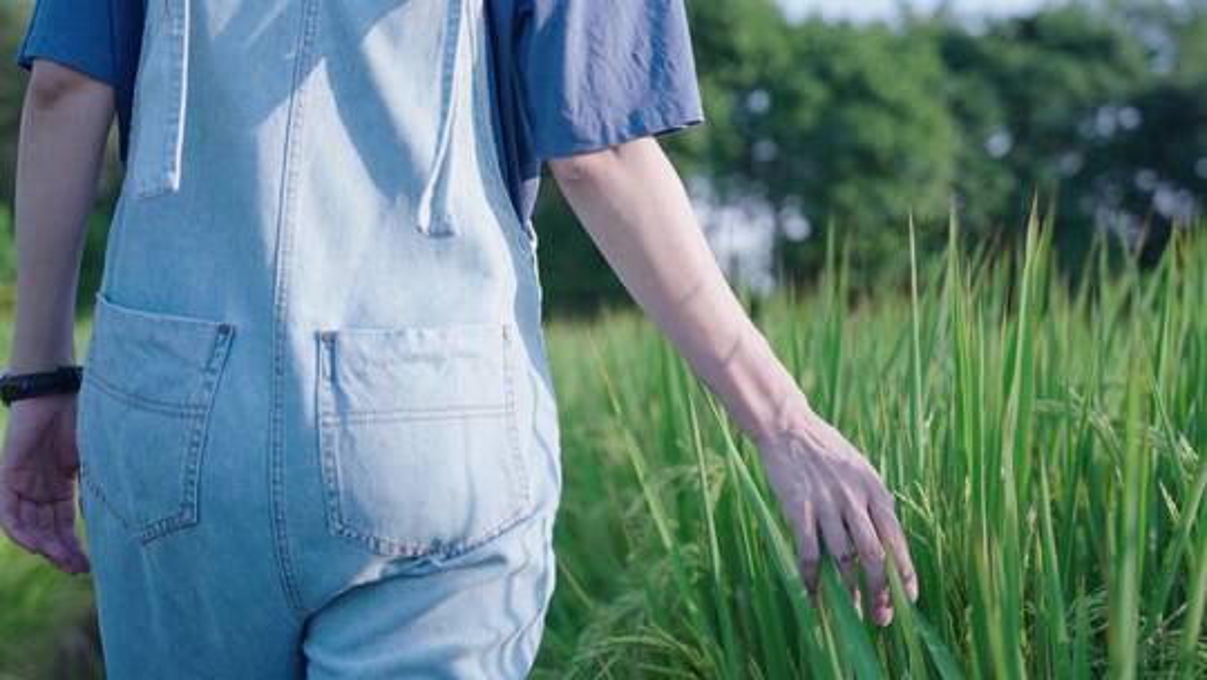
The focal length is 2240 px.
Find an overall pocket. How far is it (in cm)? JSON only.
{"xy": [148, 414], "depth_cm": 157.8}
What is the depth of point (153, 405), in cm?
157.5
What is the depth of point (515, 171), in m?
1.646
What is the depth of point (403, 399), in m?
1.539
